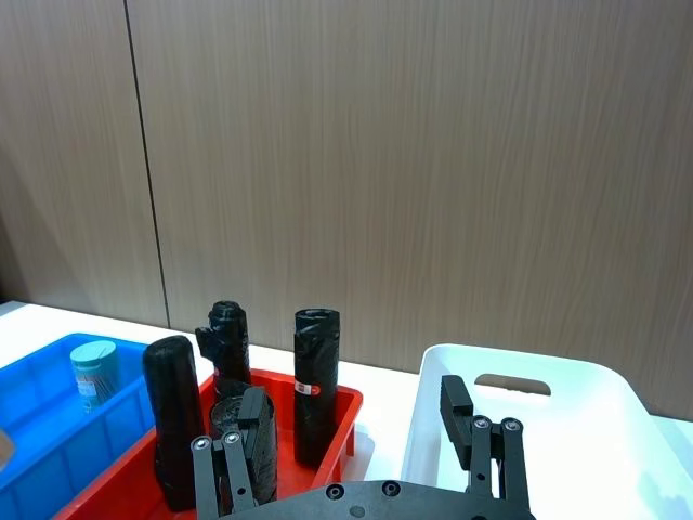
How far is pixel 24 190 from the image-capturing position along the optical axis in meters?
0.744

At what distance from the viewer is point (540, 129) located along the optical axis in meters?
0.481

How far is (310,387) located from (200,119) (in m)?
0.413

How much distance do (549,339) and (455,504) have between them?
50.3 centimetres

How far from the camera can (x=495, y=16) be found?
461 millimetres

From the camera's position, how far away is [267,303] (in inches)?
26.29

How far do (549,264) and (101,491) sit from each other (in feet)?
1.690

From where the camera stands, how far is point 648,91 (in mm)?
439

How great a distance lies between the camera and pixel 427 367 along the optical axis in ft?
1.478

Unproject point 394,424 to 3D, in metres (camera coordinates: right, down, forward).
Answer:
(0.062, 0.201, 0.522)

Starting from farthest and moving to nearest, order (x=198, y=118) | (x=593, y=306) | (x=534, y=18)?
(x=198, y=118) > (x=593, y=306) > (x=534, y=18)

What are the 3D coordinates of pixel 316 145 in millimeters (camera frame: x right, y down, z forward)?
(-37, -153, 568)

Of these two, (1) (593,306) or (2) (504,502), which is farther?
(1) (593,306)

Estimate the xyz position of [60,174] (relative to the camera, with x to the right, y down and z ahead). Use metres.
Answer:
(-0.478, -0.144, 0.710)

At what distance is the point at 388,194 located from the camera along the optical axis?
0.558 m

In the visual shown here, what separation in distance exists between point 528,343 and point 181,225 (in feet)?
1.772

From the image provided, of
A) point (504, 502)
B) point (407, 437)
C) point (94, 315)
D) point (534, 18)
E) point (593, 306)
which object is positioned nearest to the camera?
point (504, 502)

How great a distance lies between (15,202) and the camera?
29.84 inches

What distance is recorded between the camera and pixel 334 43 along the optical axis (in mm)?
522

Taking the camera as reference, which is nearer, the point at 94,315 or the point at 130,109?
the point at 130,109

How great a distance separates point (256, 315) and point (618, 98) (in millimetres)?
557

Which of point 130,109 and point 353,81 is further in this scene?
point 130,109

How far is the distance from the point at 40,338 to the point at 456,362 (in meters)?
0.673
